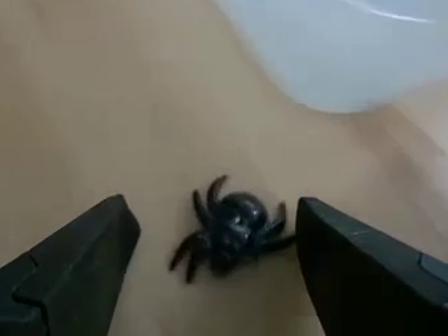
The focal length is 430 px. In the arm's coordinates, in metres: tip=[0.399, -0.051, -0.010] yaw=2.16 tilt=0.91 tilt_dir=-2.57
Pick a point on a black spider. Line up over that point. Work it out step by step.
Black spider: at (229, 229)
Where the gripper would land: (216, 222)
Gap right in the picture ~ 0.003 m
Gap up in the picture ~ -0.002 m
Picture right, in the arm's axes = (cos(yaw), sin(yaw)) = (cos(2.16), sin(2.16)) = (-0.556, 0.831)
Picture up, in the arm's axes = (-sin(yaw), cos(yaw)) = (-0.831, -0.556)
Move = gap right * picture right + gap up * picture up = 0.003 * (-0.556, 0.831) + (-0.002) * (-0.831, -0.556) = (0.000, 0.004) m
Goal = tip + move = (0.399, -0.051) + (0.000, 0.004) = (0.399, -0.047) m
Length of the move = sqrt(0.000**2 + 0.004**2) = 0.004 m
Lined up before moving (within 0.02 m)? 0.004 < 0.02, so yes
